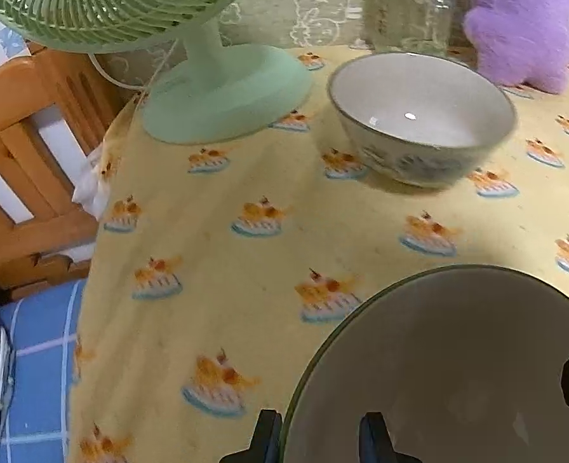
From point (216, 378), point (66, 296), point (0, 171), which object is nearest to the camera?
point (216, 378)

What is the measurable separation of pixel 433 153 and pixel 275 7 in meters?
0.317

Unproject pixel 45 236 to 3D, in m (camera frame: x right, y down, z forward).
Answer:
(-0.433, -0.014, 0.617)

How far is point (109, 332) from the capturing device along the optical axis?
0.743 ft

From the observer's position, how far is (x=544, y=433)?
0.104 meters

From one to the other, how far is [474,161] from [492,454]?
0.167 metres

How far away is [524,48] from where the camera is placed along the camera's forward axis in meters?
0.324

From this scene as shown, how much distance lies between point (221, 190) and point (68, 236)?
1.574 ft

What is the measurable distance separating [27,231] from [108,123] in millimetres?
305

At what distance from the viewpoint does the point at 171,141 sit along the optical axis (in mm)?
343

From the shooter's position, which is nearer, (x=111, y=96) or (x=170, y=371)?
(x=170, y=371)

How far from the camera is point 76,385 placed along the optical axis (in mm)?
206

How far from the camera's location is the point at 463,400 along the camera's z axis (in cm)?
11.6

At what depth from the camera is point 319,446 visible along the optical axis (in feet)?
0.313

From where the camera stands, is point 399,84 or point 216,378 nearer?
point 216,378

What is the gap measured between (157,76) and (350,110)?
25.0 centimetres

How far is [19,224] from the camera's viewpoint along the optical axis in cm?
60.0

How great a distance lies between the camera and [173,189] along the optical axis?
300mm

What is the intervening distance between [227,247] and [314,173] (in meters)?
0.088

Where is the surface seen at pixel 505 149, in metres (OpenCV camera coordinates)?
(0.188, -0.081, 0.298)

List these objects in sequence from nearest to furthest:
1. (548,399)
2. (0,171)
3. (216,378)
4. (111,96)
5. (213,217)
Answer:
(548,399)
(216,378)
(213,217)
(111,96)
(0,171)

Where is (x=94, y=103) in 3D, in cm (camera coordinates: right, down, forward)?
(-23.7, -17.1, 43.5)

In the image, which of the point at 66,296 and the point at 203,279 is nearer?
the point at 203,279
